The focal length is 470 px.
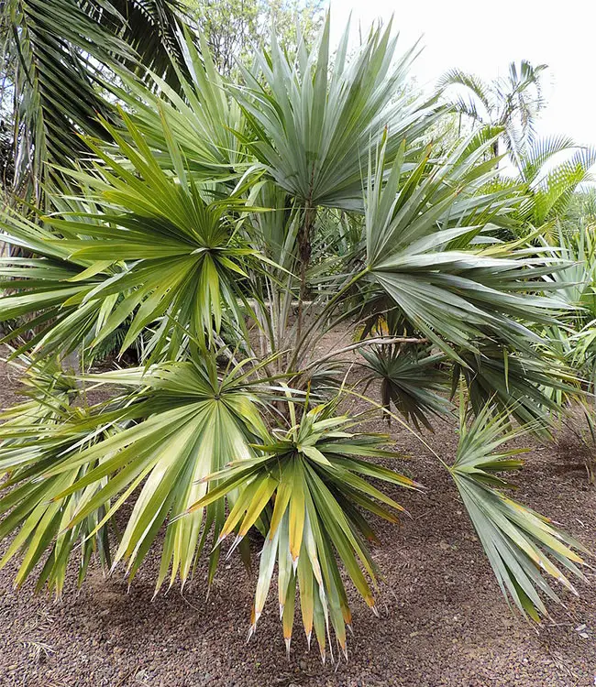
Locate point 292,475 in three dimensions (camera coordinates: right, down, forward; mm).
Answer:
(-14, 366, 1299)

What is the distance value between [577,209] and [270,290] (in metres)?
4.79

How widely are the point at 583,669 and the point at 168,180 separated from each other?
200cm

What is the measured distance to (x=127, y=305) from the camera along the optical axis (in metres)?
1.28

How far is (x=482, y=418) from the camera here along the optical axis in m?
1.68

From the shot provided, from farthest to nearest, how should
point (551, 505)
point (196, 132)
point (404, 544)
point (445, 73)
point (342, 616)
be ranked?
point (445, 73) > point (551, 505) > point (404, 544) > point (196, 132) > point (342, 616)

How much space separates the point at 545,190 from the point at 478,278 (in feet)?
9.59

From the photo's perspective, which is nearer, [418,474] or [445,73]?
[418,474]

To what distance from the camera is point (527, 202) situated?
12.3ft

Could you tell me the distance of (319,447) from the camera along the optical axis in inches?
54.9

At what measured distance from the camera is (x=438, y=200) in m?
1.62

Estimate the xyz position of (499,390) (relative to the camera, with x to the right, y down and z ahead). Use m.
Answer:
(0.83, 0.19, 1.94)

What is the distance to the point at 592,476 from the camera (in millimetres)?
2836

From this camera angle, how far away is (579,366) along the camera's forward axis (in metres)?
2.55

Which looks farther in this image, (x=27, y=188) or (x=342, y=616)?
(x=27, y=188)

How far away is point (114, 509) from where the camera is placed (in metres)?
1.22

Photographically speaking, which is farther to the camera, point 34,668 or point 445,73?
point 445,73

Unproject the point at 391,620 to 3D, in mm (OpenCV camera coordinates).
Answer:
(341, 1015, 1722)

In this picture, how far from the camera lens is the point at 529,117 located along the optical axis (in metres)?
9.91

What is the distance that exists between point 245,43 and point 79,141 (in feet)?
25.7

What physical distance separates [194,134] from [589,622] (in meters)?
2.33

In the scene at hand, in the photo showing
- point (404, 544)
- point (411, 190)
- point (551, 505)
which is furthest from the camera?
point (551, 505)

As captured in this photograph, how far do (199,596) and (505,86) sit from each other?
1106cm
